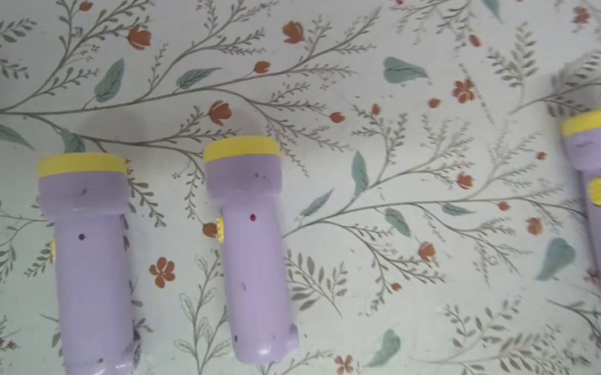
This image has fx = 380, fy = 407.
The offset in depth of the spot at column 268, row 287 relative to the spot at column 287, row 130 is -39 mm.
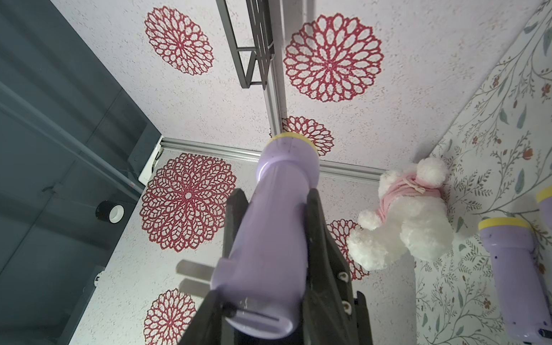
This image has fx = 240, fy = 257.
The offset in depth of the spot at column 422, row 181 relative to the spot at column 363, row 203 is -282 mm.
